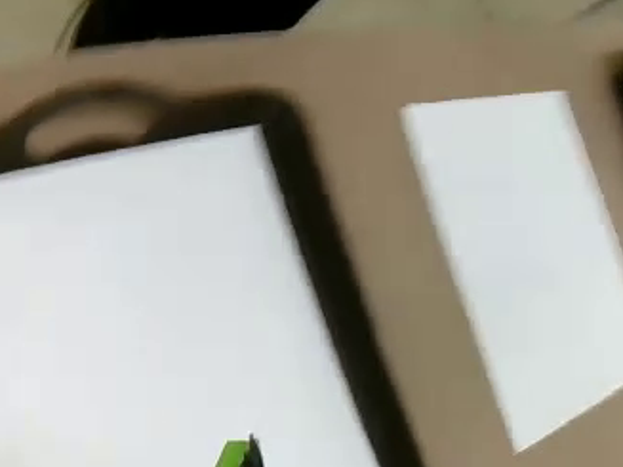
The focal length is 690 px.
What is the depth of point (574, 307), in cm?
61.8
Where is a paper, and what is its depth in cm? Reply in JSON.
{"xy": [503, 166], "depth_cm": 61.2}
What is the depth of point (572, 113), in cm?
69.2
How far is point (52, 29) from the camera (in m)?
1.24
